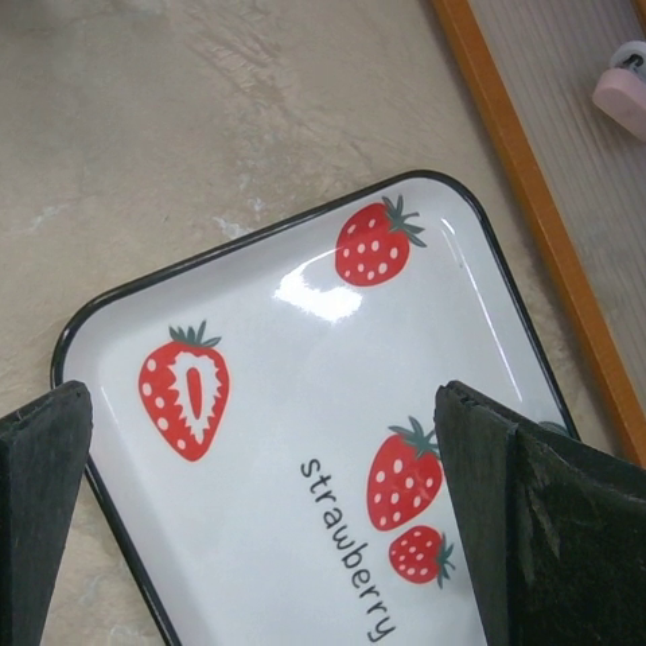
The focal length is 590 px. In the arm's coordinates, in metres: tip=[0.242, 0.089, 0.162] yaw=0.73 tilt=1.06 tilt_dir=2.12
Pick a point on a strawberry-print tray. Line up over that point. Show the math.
Strawberry-print tray: at (264, 360)
Where the gripper would land: (175, 403)
Error right in the picture ≈ 0.048 m
Error up in the picture ≈ 0.023 m
Picture right, in the arm's axes = (cos(yaw), sin(yaw)) = (cos(0.73), sin(0.73)) = (0.745, 0.667)
Picture up, in the arm's axes = (-sin(yaw), cos(yaw)) = (-0.667, 0.745)
Move = error right × picture right + error up × picture up = 0.048 × (0.745, 0.667) + 0.023 × (-0.667, 0.745) = (0.020, 0.049) m
New position = tip + move = (0.242, 0.089) + (0.020, 0.049) = (0.262, 0.138) m
Length of the move = √(0.020² + 0.049²) = 0.053 m
Lined up to begin with (within 0.02 m)? 0.053 ≥ 0.02, so no
